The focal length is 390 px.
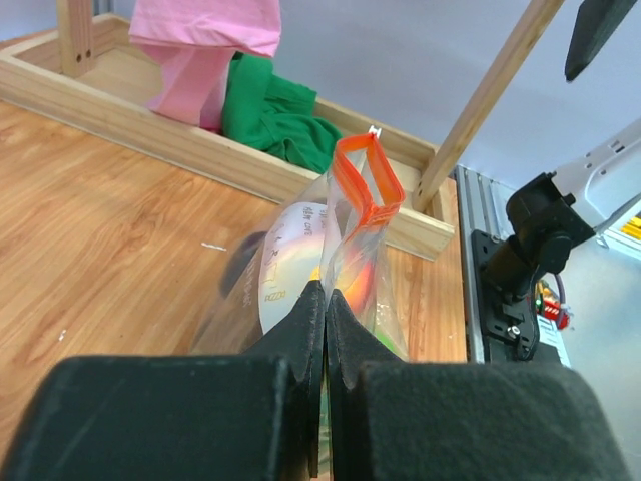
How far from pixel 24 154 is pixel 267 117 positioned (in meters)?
0.284

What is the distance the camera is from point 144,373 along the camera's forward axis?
0.111 ft

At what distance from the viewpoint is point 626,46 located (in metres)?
0.608

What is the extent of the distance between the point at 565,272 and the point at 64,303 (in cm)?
67.0

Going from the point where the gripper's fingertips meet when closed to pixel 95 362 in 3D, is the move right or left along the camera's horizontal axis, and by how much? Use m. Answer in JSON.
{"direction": "left", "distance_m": 0.020}

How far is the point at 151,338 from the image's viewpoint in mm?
319

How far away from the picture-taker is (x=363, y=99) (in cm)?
72.2

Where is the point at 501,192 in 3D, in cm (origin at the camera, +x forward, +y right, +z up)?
(74.4, 33.4, 9.8)

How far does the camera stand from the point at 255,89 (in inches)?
20.33

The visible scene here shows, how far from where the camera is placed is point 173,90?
0.410m

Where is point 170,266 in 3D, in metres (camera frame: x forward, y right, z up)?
(0.375, -0.150, -0.021)

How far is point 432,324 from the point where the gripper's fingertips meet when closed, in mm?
321

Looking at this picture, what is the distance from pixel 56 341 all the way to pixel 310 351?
29.4 cm

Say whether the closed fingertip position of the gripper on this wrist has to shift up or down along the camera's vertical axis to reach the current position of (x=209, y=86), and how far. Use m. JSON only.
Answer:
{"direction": "up", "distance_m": 0.183}

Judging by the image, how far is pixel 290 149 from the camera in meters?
0.466

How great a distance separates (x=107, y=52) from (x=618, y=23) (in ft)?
2.150

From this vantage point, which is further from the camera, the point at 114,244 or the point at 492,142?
the point at 492,142

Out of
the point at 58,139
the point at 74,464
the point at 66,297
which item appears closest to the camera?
the point at 74,464

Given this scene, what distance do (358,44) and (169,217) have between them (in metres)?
0.458

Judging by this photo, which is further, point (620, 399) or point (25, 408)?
point (620, 399)

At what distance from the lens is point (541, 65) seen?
645 millimetres

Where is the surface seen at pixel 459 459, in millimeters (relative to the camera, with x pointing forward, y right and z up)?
(30, 10, -17)

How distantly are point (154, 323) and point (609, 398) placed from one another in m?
0.503

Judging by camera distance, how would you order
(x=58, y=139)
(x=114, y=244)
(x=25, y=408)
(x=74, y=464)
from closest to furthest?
1. (x=74, y=464)
2. (x=25, y=408)
3. (x=114, y=244)
4. (x=58, y=139)

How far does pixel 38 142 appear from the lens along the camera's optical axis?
16.85 inches

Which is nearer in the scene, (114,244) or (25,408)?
(25,408)

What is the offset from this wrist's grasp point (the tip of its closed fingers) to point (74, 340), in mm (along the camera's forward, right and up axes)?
(147, -193, -55)
